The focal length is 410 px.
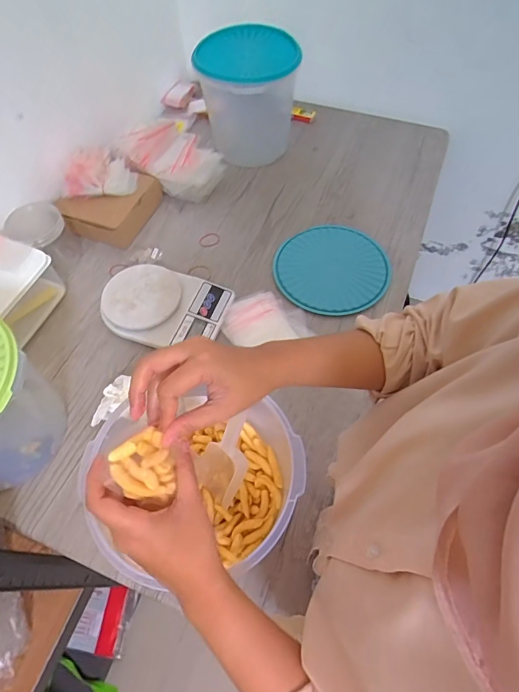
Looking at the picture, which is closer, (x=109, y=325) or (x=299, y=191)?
(x=109, y=325)

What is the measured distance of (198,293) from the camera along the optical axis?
72.7 cm

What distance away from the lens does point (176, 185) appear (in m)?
0.84

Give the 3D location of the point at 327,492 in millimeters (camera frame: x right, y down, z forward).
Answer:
(92, 200, 556)

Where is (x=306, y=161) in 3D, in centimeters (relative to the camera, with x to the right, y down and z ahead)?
(10.6, -41.6, 91.8)

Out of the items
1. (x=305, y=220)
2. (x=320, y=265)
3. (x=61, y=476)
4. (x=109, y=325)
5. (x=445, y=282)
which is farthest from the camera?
(x=445, y=282)

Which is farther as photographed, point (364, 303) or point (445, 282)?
point (445, 282)

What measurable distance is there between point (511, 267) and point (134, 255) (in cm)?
112.9

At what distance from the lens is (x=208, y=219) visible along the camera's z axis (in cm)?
84.2

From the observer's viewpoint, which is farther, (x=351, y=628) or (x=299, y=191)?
(x=299, y=191)

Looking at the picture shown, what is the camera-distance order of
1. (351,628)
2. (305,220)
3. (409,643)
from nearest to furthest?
(409,643) → (351,628) → (305,220)

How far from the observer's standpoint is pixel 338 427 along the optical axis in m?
0.60

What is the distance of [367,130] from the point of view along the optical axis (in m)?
0.93

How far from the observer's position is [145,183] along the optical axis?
2.760ft

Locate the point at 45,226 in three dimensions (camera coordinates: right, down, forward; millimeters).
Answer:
(-404, -226, 767)

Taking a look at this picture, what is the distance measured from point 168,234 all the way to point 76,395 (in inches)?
13.94

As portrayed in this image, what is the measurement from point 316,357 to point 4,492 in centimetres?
50.8

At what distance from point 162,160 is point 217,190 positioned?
0.409 ft

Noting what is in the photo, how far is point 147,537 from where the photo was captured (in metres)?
0.30

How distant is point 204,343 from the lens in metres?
0.32

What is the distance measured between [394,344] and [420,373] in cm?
4.1

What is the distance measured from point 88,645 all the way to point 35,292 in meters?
0.89

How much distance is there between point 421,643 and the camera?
8.98 inches
